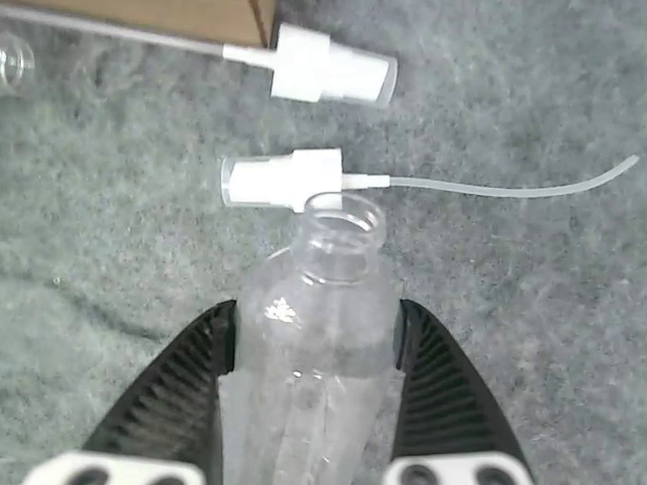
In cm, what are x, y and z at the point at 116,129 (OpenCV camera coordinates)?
(-7.9, -4.3, 18.1)

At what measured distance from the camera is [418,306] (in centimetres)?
13.4

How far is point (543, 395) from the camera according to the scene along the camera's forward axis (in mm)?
199

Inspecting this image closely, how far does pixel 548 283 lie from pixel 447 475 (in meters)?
0.140

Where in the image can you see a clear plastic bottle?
(317, 336)

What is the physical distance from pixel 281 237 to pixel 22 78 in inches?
4.45

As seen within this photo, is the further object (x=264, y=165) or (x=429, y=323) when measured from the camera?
(x=264, y=165)

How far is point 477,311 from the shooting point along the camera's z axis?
0.637 ft

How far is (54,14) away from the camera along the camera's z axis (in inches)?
6.88

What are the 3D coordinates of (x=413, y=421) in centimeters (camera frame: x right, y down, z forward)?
(1.8, 3.5, 9.2)

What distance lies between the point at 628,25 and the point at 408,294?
0.137 metres

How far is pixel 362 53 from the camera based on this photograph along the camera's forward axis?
168mm

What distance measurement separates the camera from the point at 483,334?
0.640 ft

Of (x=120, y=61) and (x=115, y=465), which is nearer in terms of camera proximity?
(x=115, y=465)

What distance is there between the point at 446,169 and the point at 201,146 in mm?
96

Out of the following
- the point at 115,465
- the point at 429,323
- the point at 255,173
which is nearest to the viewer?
the point at 115,465

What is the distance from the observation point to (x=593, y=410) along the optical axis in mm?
200

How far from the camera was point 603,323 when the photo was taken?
0.195 m
